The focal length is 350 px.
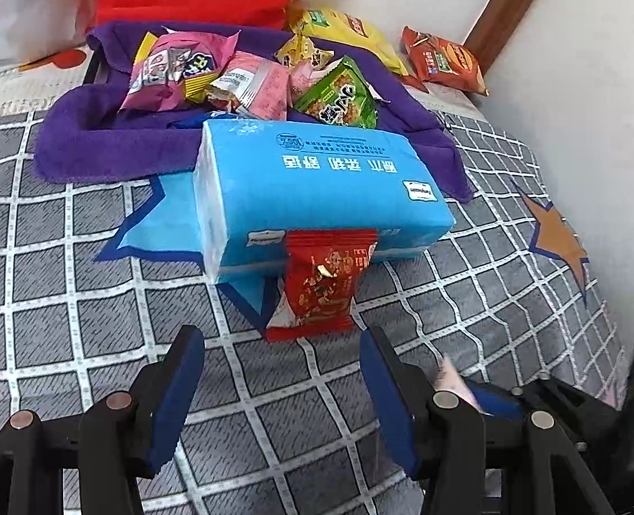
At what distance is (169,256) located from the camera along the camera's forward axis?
192 millimetres

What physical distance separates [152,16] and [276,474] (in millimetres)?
422

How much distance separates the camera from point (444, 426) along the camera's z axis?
0.071 m

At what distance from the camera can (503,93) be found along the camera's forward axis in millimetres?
593

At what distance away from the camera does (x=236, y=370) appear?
6.83 inches

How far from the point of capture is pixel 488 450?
67mm

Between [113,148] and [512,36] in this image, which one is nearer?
[113,148]

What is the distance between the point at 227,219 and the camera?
6.15 inches

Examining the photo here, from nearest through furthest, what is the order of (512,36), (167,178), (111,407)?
(111,407) → (167,178) → (512,36)

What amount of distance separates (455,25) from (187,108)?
599 mm

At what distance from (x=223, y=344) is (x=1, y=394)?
0.425 ft

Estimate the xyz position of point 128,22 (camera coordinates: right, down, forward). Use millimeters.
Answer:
(-191, -247, 260)

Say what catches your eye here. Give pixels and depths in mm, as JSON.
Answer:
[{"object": "red snack packet", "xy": [323, 285], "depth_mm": 177}, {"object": "grey checked bedsheet", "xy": [5, 276], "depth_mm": 141}, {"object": "purple towel", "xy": [89, 134], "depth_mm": 171}, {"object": "blue tissue pack", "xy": [316, 192], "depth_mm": 181}]

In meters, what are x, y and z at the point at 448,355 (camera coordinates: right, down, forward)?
(0.093, 0.069, 0.225)

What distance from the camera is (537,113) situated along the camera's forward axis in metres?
0.535

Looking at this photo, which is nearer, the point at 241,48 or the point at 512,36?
the point at 241,48

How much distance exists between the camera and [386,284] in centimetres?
24.2

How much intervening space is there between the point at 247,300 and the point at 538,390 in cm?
20.4
